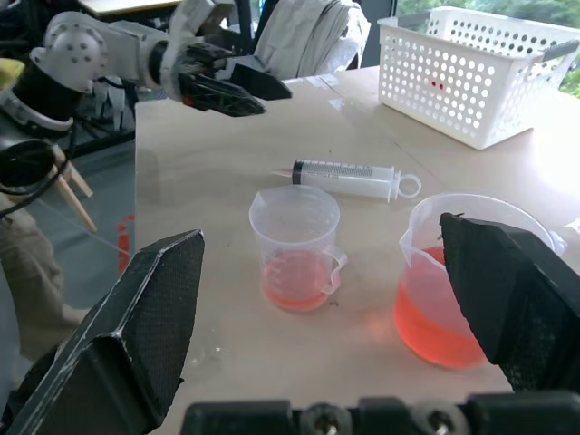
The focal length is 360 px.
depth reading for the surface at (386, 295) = 32.3 centimetres
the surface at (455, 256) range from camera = 9.3 centimetres
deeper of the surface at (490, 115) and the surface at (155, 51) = the surface at (490, 115)
